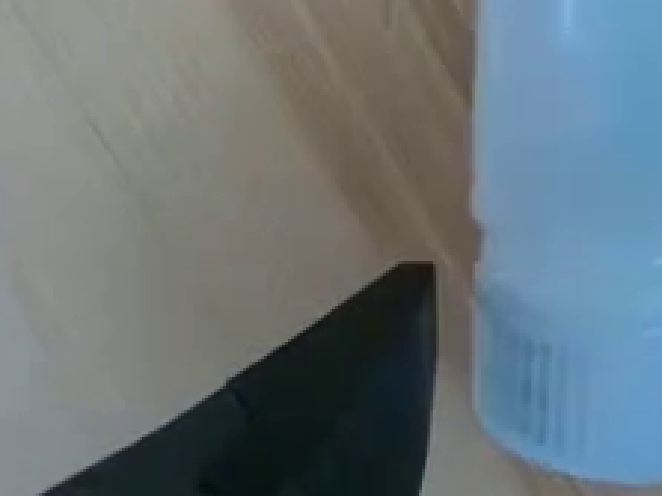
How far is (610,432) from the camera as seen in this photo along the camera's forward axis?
3.63 inches

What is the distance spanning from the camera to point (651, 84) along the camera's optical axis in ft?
0.274

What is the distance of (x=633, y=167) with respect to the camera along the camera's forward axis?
3.37 inches

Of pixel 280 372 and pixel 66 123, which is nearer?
pixel 280 372

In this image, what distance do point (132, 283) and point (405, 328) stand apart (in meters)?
0.053

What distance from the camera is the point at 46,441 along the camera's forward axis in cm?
13.8

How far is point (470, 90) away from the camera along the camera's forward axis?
115 millimetres

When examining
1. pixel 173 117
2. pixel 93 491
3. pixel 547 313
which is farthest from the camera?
pixel 173 117

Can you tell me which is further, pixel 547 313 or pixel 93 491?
pixel 547 313

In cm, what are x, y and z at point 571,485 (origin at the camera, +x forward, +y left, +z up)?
(12.3, -3.1, -3.0)

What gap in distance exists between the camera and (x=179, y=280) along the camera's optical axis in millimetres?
128

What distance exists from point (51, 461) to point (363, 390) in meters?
0.075

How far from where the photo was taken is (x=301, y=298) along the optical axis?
0.125m

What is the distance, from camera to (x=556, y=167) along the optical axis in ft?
0.291

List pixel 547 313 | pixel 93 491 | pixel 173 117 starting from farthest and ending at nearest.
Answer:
pixel 173 117 → pixel 547 313 → pixel 93 491

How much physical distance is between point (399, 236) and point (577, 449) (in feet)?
0.122

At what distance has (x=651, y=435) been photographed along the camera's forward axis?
0.300ft

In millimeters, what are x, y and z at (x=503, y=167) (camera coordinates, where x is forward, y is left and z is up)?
(93, -17, 8)

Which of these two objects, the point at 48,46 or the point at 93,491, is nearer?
the point at 93,491

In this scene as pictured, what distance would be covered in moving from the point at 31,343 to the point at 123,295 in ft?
0.045

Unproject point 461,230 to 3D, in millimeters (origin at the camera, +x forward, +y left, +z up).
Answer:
(119, -16, 2)
